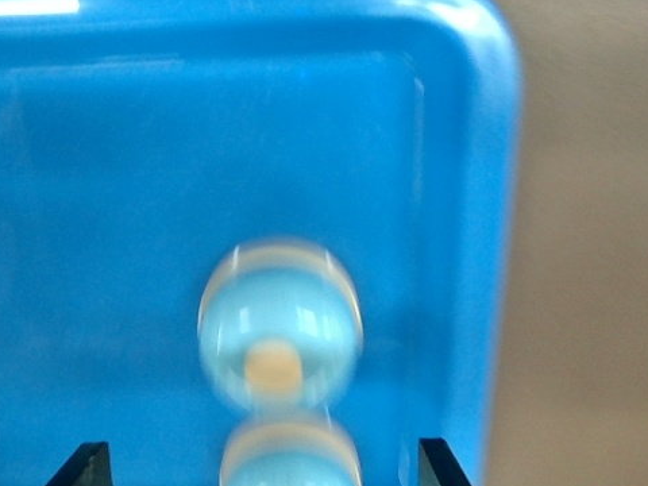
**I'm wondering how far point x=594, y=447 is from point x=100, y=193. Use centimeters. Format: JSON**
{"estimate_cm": 24.2}

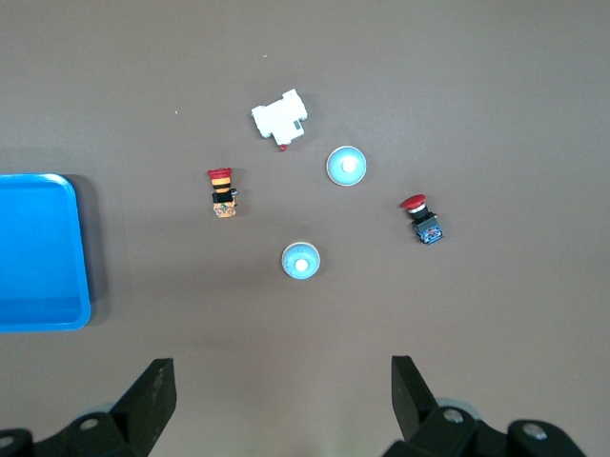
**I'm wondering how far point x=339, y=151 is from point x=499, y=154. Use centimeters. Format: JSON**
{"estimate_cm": 26.3}

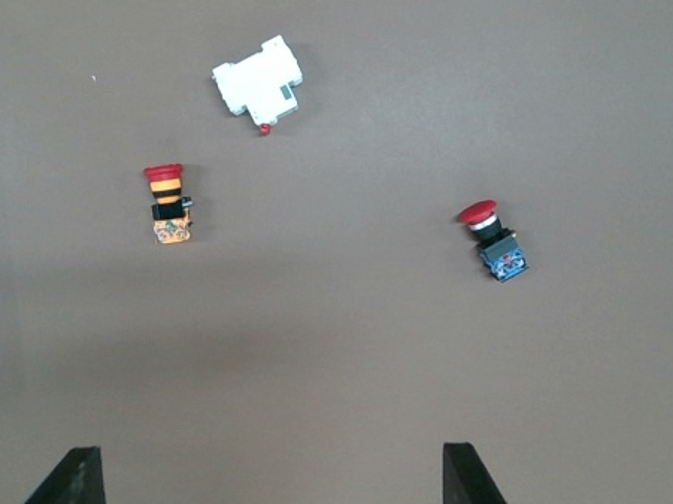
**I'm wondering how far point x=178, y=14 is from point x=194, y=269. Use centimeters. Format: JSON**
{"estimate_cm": 25.6}

